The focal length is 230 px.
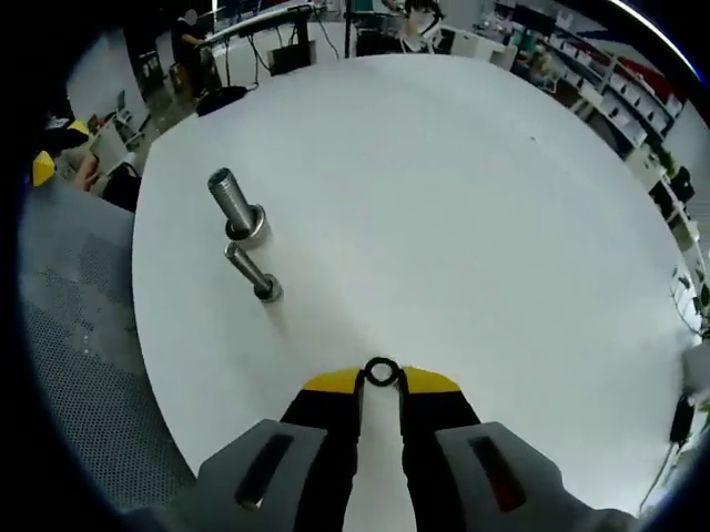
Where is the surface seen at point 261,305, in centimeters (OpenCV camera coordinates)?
(-8.1, 2.9, 15.8)

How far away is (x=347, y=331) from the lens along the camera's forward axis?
0.503 ft

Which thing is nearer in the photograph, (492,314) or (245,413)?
(245,413)

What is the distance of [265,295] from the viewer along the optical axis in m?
0.151

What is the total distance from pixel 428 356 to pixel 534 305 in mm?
106

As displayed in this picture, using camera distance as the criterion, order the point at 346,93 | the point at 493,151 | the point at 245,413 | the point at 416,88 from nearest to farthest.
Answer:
1. the point at 245,413
2. the point at 493,151
3. the point at 346,93
4. the point at 416,88

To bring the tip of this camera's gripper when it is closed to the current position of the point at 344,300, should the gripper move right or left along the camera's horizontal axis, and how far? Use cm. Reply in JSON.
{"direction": "left", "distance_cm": 3.0}

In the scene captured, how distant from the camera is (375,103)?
0.294 m

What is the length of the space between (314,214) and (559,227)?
0.881 ft

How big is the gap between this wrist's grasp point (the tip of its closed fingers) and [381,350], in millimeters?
21

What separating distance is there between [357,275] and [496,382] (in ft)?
0.434

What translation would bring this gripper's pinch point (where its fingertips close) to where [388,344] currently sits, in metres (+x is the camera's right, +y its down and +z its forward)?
(0.001, -0.003, 0.023)

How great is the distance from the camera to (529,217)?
207 millimetres

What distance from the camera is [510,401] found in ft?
0.428

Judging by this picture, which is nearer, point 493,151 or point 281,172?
point 281,172

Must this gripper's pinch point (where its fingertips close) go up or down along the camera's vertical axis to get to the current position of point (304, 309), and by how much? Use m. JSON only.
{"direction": "up", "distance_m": 0.024}

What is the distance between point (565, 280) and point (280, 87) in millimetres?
556

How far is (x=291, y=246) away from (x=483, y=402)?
0.189 meters

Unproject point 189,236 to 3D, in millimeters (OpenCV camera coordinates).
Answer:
(-183, -29, 183)

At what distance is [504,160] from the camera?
248 millimetres

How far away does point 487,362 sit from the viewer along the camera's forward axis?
0.475ft

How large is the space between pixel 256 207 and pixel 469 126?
0.306 metres

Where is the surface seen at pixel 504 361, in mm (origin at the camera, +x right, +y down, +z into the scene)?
(100, 72, 144)

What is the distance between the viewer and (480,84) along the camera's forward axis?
402 mm

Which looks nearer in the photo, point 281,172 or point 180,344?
point 180,344

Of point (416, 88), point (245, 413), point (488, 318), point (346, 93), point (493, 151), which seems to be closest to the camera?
point (245, 413)

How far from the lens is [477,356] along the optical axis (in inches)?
5.79
